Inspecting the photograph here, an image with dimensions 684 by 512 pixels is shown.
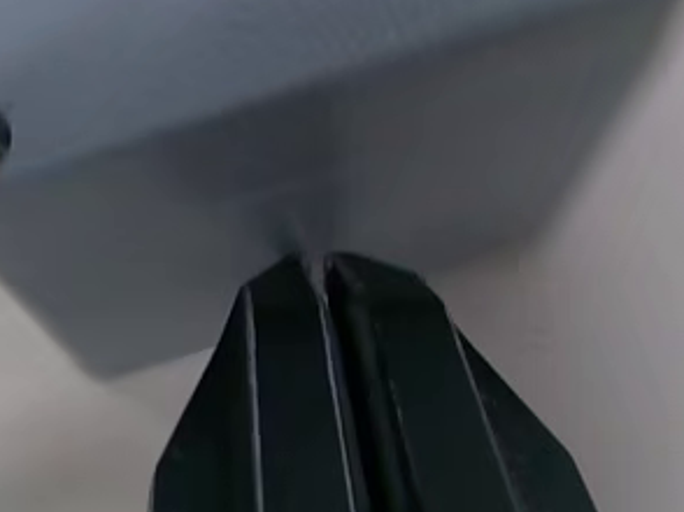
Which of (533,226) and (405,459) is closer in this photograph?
(405,459)

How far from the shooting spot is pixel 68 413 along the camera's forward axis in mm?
110

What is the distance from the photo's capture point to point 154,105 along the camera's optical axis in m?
0.070

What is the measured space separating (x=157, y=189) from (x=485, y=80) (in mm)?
29

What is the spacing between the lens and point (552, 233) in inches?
4.57

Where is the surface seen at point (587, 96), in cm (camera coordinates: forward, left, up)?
(8.7, -2.2, 1.5)

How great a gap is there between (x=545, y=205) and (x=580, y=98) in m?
0.023

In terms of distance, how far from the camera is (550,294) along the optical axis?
114 millimetres

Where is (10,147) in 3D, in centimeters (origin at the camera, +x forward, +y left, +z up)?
(6.9, 2.6, 0.8)

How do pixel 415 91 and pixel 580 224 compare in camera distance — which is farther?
pixel 580 224

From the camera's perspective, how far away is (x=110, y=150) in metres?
0.070

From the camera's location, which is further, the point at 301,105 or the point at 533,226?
the point at 533,226

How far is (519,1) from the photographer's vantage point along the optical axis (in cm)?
7.3

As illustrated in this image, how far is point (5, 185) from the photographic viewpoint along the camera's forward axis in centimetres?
6.9

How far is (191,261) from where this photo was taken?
87 mm

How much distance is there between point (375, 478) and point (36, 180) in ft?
0.115

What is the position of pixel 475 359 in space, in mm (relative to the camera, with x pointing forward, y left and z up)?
(85, -12, -9)

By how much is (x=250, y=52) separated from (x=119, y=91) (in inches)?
0.42

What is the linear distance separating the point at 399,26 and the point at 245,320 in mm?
32

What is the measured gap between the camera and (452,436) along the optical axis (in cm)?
7.1
